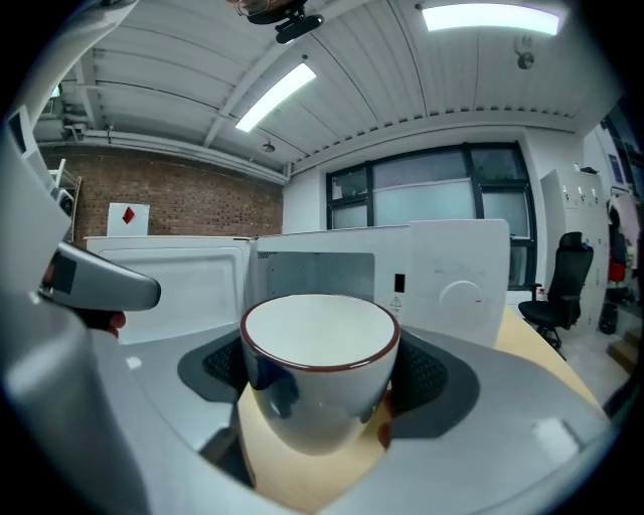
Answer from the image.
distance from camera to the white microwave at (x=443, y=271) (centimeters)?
Approximately 11.8 cm

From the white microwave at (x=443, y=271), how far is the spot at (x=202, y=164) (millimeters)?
Approximately 3323 mm

